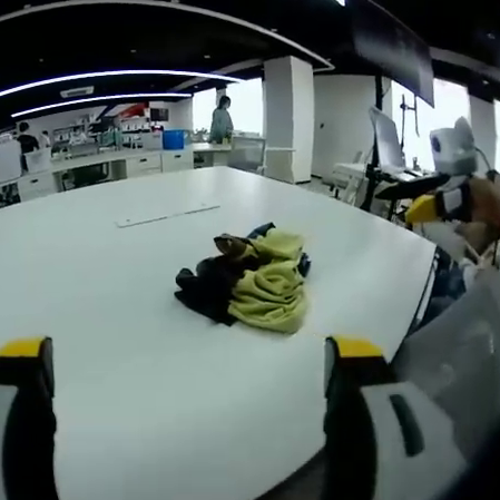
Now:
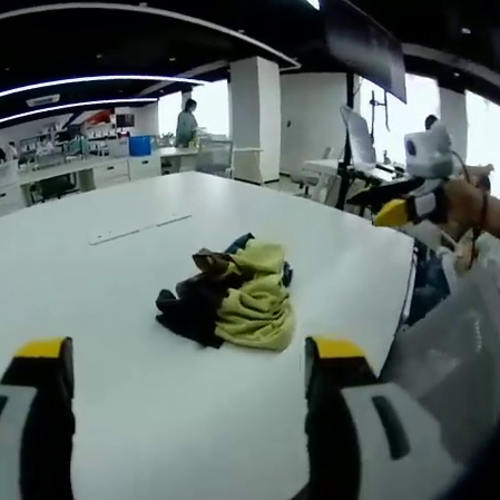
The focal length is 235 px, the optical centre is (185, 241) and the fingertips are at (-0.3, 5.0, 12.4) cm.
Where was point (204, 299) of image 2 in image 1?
[222, 280]
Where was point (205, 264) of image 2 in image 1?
[225, 246]
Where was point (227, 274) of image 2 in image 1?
[245, 256]
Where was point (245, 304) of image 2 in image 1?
[259, 285]
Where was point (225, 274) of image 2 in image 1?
[242, 256]
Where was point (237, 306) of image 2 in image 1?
[251, 287]
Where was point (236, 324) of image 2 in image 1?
[249, 304]
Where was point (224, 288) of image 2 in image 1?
[241, 270]
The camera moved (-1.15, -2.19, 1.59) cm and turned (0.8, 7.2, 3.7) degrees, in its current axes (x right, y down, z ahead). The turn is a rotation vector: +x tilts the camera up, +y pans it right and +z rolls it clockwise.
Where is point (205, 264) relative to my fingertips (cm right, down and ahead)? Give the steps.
Match in image 1: (225, 246)
Lens distortion: small
Without the rotation = (225, 246) rotated by (-0.8, -7.2, -3.7) degrees = (195, 248)
Disparity in y = 248 - 264 = -16 px
Pixels from centre = 248 - 241 = 7 px
Depth = (focal length * move down - pixels from centre * move ahead) / disparity = (235 * (-2.19) - 7 * 1.59) / (-16) = (-514.65 - 11.13) / (-16) = -525.78 / (-16) = 32.9 cm
Right of the camera = (x - centre x) * depth / focal length = (205 - 185) * 32.9 / 235 = 2.8 cm
Down from the camera = (y - centre y) * depth / focal length = (264 - 241) * 32.9 / 235 = 3.2 cm
Offset = (right, down, depth) - fingertips = (2.8, 3.2, 32.9) - (-0.3, 5.0, 12.4) = (3.1, -1.8, 20.5) cm
If I closed now, would that point be between the fingertips? no
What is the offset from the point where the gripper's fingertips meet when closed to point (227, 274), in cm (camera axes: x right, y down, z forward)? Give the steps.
Match in image 1: (245, 256)
Lens distortion: small
Without the rotation = (245, 256) rotated by (-0.8, -7.2, -3.7) degrees = (215, 256)
Disparity in y = 256 - 274 = -18 px
Pixels from centre = 256 - 241 = 15 px
Depth = (focal length * move down - pixels from centre * move ahead) / disparity = (235 * (-2.19) - 15 * 1.59) / (-18) = (-514.65 - 23.85) / (-18) = -538.5 / (-18) = 29.9 cm
Right of the camera = (x - centre x) * depth / focal length = (227 - 185) * 29.9 / 235 = 5.3 cm
Down from the camera = (y - centre y) * depth / focal length = (274 - 241) * 29.9 / 235 = 4.2 cm
Offset = (right, down, depth) - fingertips = (5.3, 4.2, 29.9) - (-0.3, 5.0, 12.4) = (5.6, -0.8, 17.5) cm
If I closed now, would that point be between the fingertips? no
